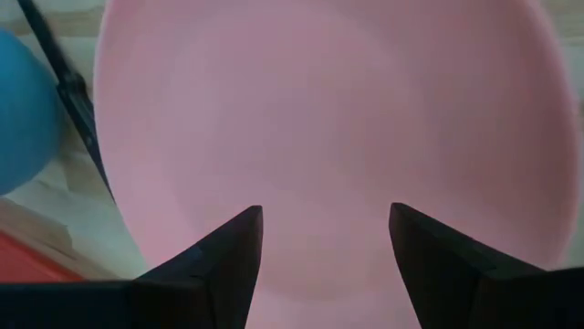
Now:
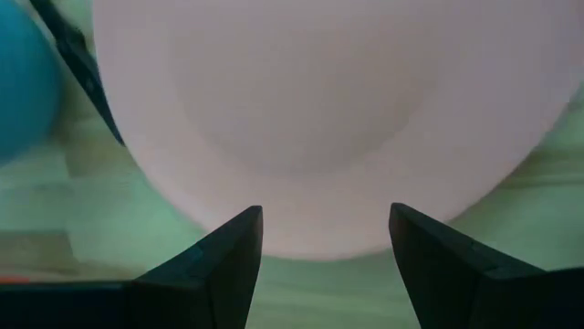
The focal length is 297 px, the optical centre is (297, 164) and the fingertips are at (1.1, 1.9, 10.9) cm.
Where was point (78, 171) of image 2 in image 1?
[75, 187]
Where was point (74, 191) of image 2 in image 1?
[73, 201]
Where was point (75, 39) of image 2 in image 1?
[76, 89]
